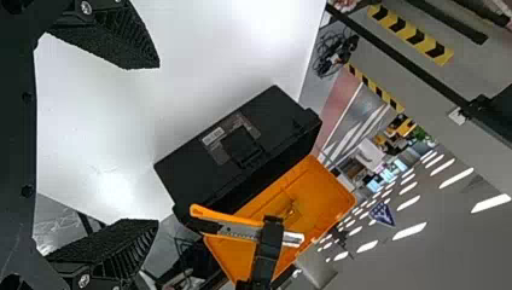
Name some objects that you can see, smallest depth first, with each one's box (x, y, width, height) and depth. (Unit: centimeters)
1. black cable bundle: [48, 0, 113, 70], 16.5 cm
2. black toolbox: [155, 86, 166, 145], 51.8 cm
3. black cable bundle: [313, 27, 46, 52], 240.8 cm
4. black cable bundle: [156, 237, 70, 53], 373.0 cm

